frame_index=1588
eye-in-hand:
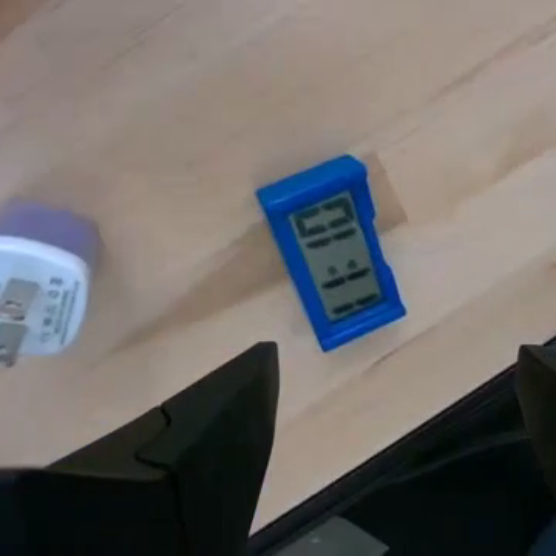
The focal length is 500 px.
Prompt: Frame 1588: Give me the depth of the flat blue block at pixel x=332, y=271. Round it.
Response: 17 centimetres

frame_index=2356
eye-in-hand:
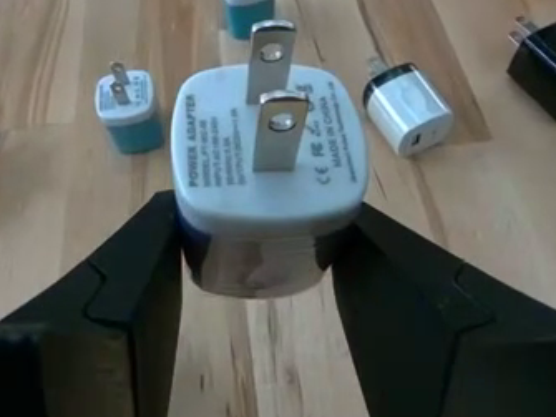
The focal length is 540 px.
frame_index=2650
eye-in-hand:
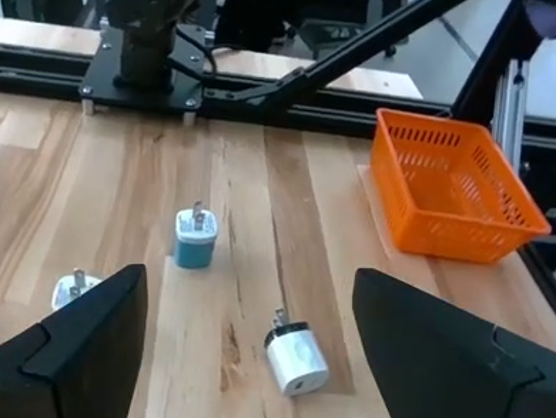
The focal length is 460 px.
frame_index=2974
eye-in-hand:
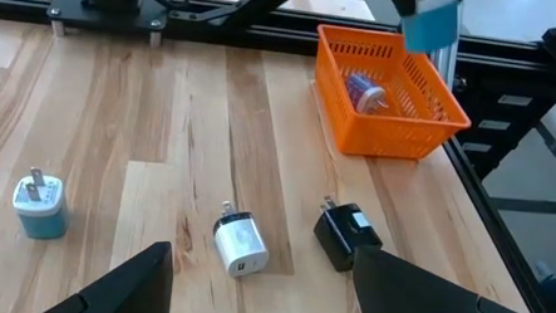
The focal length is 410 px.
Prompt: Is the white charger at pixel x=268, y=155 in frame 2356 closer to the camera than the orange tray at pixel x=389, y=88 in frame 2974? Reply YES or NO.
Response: YES

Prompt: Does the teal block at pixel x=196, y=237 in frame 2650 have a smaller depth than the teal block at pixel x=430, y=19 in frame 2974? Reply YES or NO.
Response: NO

